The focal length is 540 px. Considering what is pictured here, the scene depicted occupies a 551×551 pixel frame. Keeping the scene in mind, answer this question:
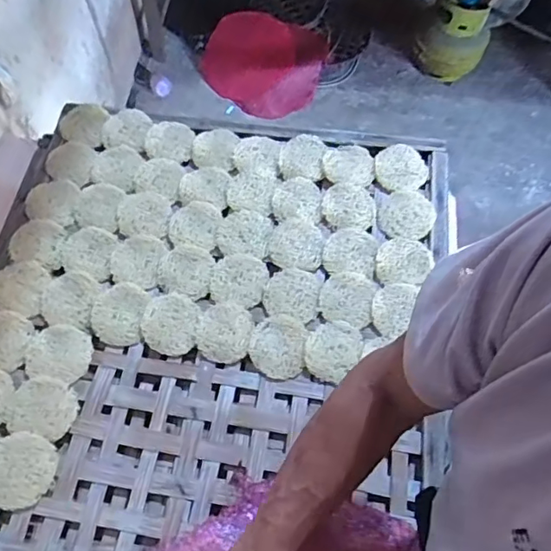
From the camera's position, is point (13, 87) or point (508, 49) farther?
point (508, 49)

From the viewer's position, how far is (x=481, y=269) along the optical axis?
1.133 feet

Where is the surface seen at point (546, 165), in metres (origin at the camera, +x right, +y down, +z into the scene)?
(0.792, -0.323, 1.575)

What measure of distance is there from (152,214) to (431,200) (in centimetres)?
38.7

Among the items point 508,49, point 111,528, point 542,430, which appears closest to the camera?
point 542,430

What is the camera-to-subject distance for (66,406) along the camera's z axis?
63.8 centimetres

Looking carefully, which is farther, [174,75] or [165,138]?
[174,75]

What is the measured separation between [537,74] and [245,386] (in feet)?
4.96

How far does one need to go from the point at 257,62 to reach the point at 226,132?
1022mm

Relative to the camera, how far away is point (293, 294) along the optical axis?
0.70m

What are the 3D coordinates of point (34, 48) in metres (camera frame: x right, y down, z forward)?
(-0.503, -0.474, 1.122)

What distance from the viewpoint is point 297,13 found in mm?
1806

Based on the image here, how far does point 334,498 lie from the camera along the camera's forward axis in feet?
1.51

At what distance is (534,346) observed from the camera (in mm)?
280

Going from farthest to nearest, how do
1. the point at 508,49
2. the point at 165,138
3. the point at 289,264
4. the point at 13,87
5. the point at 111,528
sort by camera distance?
1. the point at 508,49
2. the point at 13,87
3. the point at 165,138
4. the point at 289,264
5. the point at 111,528

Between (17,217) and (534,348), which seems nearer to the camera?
(534,348)

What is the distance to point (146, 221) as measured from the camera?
29.29 inches

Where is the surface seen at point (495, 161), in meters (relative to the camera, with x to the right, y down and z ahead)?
(0.658, -0.341, 1.612)

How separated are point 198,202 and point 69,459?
36.8 cm

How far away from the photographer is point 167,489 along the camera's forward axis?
0.62m

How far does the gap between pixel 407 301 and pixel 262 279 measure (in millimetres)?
190

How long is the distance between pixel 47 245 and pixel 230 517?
0.42 meters

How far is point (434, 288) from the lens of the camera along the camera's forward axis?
415 mm
